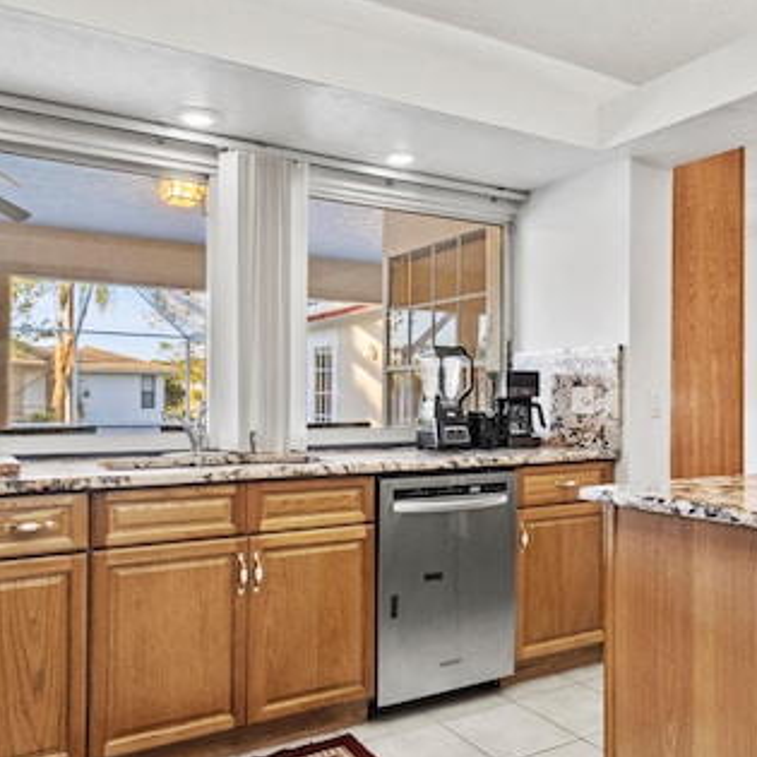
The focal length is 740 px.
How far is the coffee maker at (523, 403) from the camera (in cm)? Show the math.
Endpoints: (523, 370), (523, 446)
True size ~ 35.8 cm
Size in the image = 446 - 370 = 76 px
Distance from the camera = focal length * true size / size in the image = 740 * 35.8 / 76 = 348.6 cm
